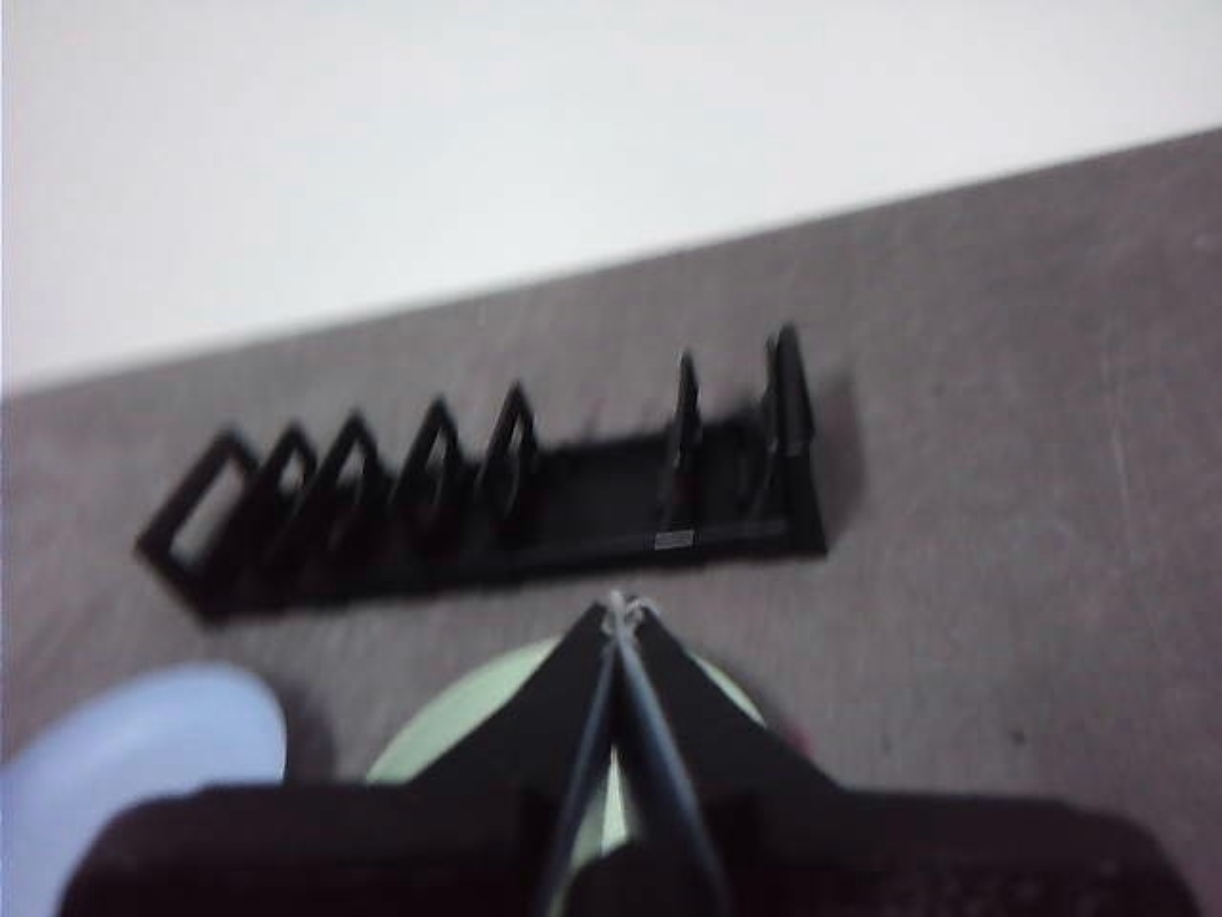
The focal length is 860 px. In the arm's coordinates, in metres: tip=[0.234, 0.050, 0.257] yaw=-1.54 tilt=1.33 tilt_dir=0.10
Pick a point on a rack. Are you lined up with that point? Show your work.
Rack: at (499, 497)
Going straight down, the gripper lands: below the image
Error right in the image ≈ -0.136 m
Error up in the image ≈ 0.330 m
Image right, in the arm's axes = (cos(yaw), sin(yaw)) = (cos(-1.54), sin(-1.54)) = (0.031, -1.000)
Image up, in the arm's axes = (-sin(yaw), cos(yaw)) = (1.000, 0.031)
Move = error right × image right + error up × image up = -0.136 × (0.031, -1.000) + 0.330 × (1.000, 0.031) = (0.326, 0.146) m
Goal = tip + move = (0.234, 0.050) + (0.326, 0.146) = (0.560, 0.196) m
Length of the move = √(0.326² + 0.146²) = 0.357 m
Lined up (within 0.02 m)? 0.357 ≥ 0.02, so no
